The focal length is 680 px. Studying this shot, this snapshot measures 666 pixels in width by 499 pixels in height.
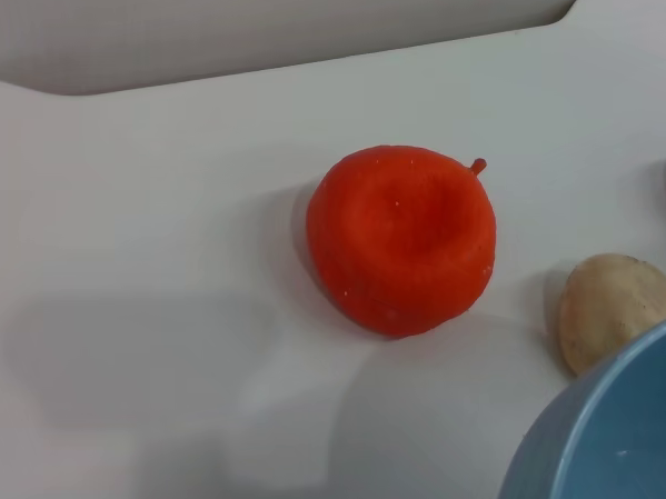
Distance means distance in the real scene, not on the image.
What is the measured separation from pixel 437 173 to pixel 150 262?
12.8 centimetres

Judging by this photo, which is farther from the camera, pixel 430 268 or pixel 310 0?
pixel 310 0

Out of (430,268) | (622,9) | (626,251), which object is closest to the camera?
(430,268)

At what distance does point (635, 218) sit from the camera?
1.239 feet

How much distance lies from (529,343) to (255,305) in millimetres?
129

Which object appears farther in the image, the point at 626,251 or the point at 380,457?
the point at 626,251

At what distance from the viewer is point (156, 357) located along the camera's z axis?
27.0 centimetres

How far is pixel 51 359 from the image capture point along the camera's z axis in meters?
0.260

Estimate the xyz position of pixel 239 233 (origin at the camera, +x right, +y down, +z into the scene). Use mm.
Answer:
(-43, -7, 308)

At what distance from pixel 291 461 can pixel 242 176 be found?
0.136 meters

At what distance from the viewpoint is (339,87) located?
1.218ft

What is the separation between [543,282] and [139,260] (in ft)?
0.635

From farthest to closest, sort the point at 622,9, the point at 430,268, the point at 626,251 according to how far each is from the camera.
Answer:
the point at 622,9, the point at 626,251, the point at 430,268

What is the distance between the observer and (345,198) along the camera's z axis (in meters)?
0.274

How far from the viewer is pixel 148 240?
29.5 cm

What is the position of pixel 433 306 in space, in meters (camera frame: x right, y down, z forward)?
(0.039, 0.022, 0.268)

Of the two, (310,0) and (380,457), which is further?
(310,0)

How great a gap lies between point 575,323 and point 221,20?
0.754 ft

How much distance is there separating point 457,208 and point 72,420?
16.9 cm

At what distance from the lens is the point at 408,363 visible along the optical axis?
29.8 cm

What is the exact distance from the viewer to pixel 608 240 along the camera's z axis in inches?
14.34

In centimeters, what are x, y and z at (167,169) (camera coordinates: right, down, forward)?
(-7.7, -3.7, 31.6)

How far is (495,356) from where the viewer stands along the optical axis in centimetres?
31.1
